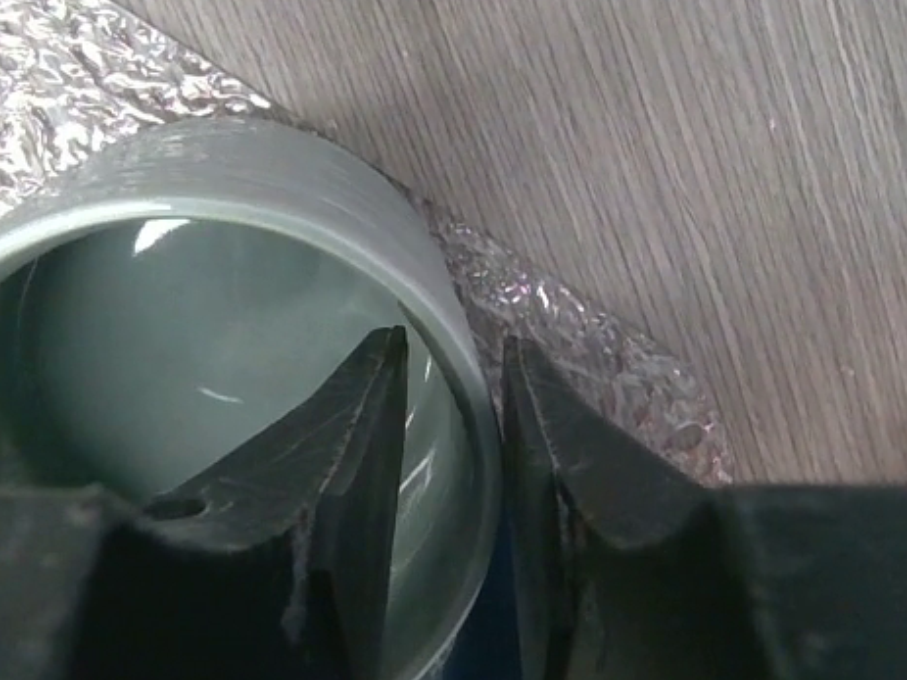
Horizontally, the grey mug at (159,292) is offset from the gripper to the left.
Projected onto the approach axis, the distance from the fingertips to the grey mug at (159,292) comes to 30 mm.
